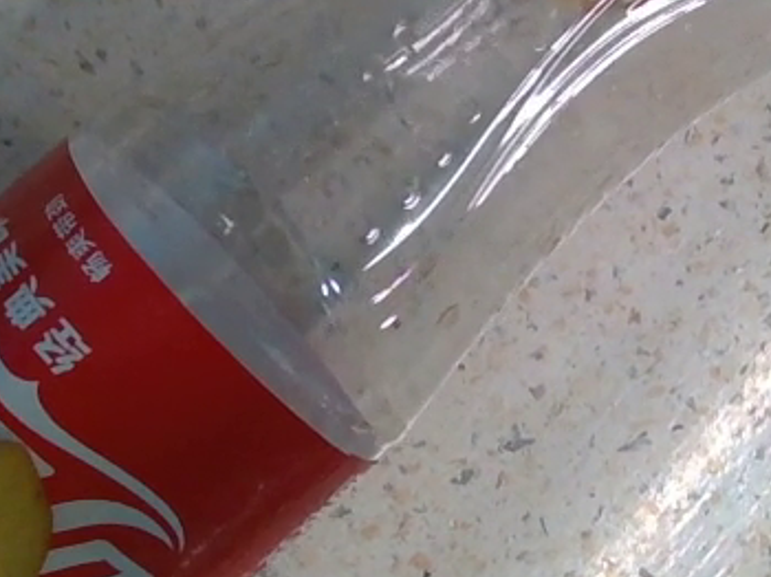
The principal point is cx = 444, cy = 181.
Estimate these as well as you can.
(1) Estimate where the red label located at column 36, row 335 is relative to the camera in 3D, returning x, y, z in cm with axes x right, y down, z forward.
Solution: (-4.4, 1.7, 9.1)
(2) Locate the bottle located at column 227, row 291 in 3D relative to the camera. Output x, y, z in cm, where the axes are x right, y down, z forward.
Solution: (-2.4, 1.2, 9.6)
